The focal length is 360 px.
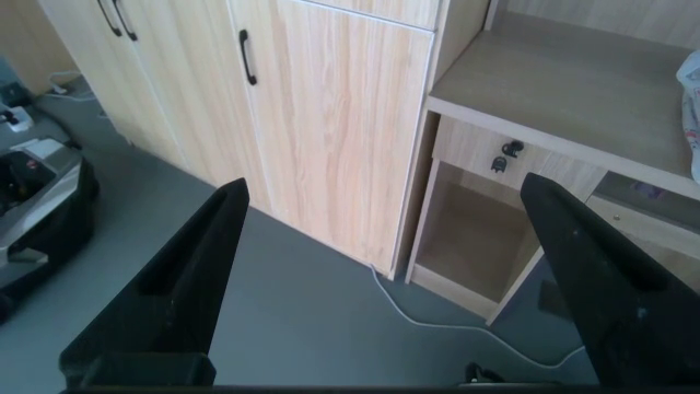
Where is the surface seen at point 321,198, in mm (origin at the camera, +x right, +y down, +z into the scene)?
(-68, -15, 913)

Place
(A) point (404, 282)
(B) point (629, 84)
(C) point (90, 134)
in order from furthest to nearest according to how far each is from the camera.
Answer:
(C) point (90, 134) → (A) point (404, 282) → (B) point (629, 84)

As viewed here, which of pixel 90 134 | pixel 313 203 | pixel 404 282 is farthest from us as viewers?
pixel 90 134

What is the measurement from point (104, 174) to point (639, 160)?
1.48 meters

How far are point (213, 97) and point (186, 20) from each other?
17.6 centimetres

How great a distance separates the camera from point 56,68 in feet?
5.05

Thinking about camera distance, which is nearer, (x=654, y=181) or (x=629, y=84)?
(x=654, y=181)

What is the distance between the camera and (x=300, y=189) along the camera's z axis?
93.2 cm

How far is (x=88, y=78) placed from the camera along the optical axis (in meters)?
1.13

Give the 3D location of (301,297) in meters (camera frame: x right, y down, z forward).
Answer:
(-0.132, 0.262, 1.017)

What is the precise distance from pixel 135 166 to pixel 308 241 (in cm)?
70.3

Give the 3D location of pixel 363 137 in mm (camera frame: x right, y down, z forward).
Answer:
(31, -133, 710)

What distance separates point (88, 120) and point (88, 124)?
2.3 cm

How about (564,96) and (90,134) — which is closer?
(564,96)

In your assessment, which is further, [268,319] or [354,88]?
[268,319]

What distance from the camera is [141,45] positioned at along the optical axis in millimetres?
880

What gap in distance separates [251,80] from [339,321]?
64.4 cm

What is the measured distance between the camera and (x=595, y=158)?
51.5 centimetres

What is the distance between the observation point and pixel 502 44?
702 mm

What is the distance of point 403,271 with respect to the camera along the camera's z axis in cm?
103.7

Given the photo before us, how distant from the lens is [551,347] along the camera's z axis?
0.93 metres

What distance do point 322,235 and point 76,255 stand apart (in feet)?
2.45

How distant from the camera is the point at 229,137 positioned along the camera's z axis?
94.1 cm
